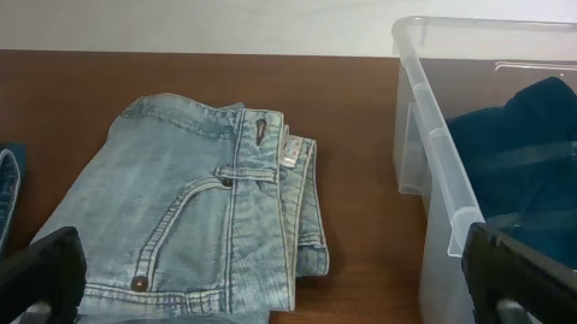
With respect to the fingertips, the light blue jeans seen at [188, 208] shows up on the left side of the frame.
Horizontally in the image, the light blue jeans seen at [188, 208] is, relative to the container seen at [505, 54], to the left.
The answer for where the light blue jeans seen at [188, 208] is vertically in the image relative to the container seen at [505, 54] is down.
